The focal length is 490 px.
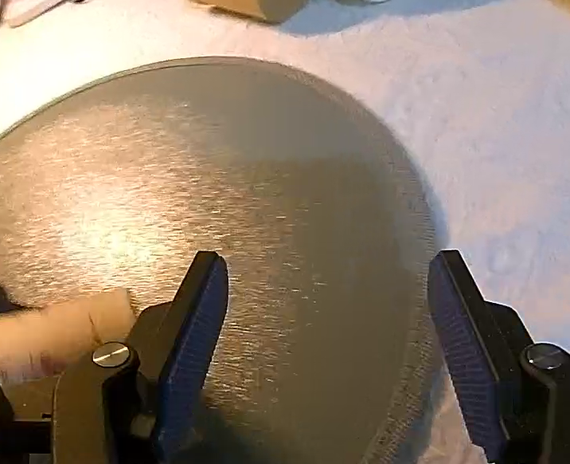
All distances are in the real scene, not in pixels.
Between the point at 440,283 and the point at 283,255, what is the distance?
0.10m

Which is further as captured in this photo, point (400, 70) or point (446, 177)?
point (400, 70)

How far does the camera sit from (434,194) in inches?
7.76

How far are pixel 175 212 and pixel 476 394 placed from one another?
0.557 ft

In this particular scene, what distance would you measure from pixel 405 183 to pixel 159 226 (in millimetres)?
111

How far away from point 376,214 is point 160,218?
0.10 m

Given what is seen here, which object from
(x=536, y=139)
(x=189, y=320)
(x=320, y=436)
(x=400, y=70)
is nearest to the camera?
(x=189, y=320)

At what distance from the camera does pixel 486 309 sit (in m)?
0.09

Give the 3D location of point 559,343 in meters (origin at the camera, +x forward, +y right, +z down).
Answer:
(0.147, 0.092, 0.042)

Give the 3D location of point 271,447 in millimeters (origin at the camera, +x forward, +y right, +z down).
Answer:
(152, -6, 72)

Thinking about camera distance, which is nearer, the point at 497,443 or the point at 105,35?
the point at 497,443

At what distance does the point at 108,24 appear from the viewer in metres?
0.37

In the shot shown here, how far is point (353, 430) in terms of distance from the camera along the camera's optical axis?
15.1cm

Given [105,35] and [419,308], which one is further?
[105,35]

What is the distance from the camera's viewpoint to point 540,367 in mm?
72

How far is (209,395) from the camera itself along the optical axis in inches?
6.59

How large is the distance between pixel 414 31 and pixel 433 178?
114mm

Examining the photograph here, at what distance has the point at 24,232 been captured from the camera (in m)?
0.24

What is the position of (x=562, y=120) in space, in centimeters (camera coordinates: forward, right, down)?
(19.9, 13.0, -4.8)

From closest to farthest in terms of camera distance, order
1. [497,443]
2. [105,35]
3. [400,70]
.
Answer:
[497,443], [400,70], [105,35]

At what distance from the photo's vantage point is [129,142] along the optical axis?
10.24 inches

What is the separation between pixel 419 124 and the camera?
22.1 cm

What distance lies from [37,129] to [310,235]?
0.21 m
